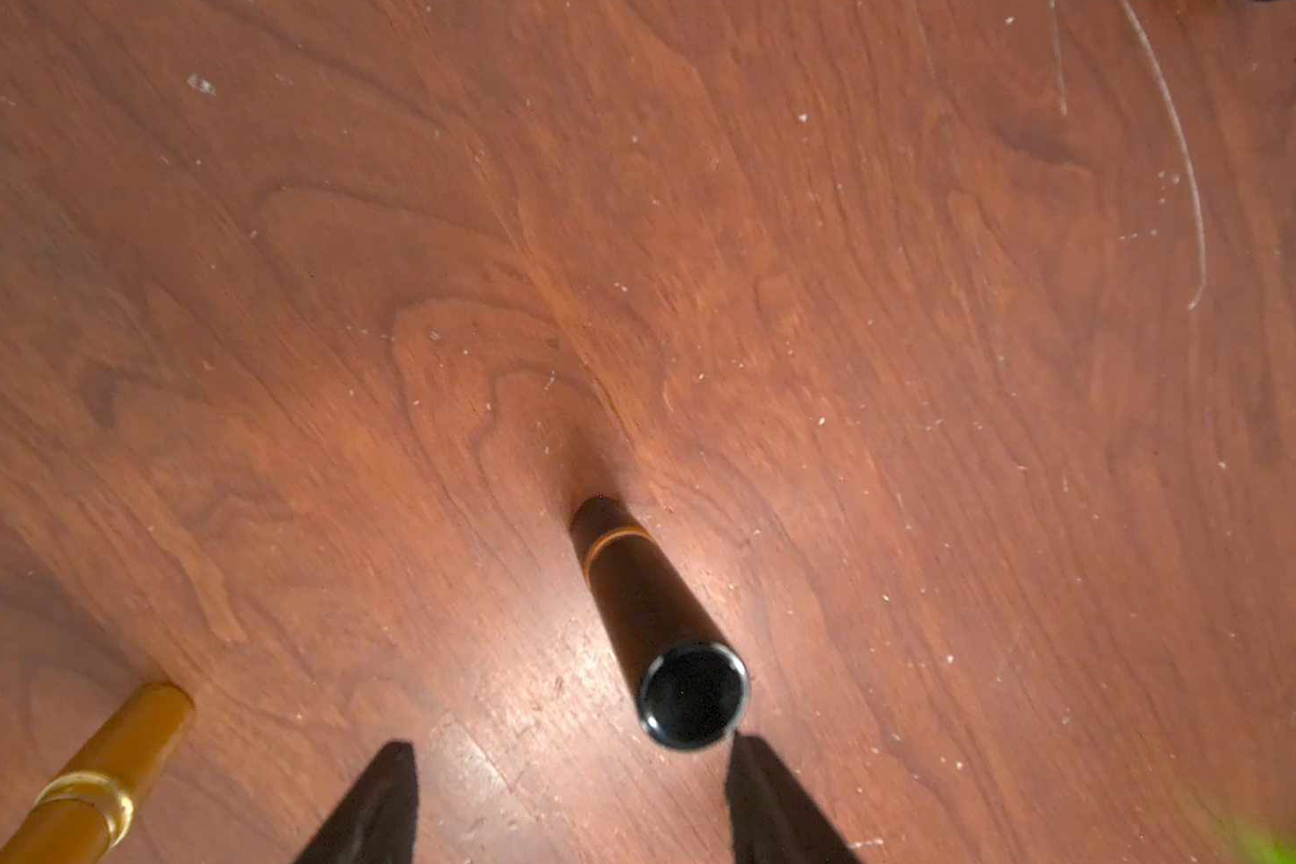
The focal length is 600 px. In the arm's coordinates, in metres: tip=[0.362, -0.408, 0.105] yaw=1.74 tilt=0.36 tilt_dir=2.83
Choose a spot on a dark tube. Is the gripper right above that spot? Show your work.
Dark tube: pixel (683, 669)
Going straight down, the gripper lands at: (530, 557)
Offset right in the image ~ 0.019 m
Offset up in the image ~ 0.010 m (measured parallel to the ground, though from here the point appears below the landing spot)
Image right, in the arm's axes = (cos(yaw), sin(yaw)) = (cos(1.74), sin(1.74)) = (-0.168, 0.986)
Image up, in the arm's axes = (-sin(yaw), cos(yaw)) = (-0.986, -0.168)
Move = offset right * image right + offset up * image up = 0.019 * (-0.168, 0.986) + 0.010 * (-0.986, -0.168) = (-0.013, 0.017) m
New position = tip + move = (0.362, -0.408) + (-0.013, 0.017) = (0.349, -0.391) m
Distance to move = sqrt((-0.013)**2 + 0.017**2) = 0.021 m
Lined up (within 0.02 m)? 0.021 >= 0.02, so no
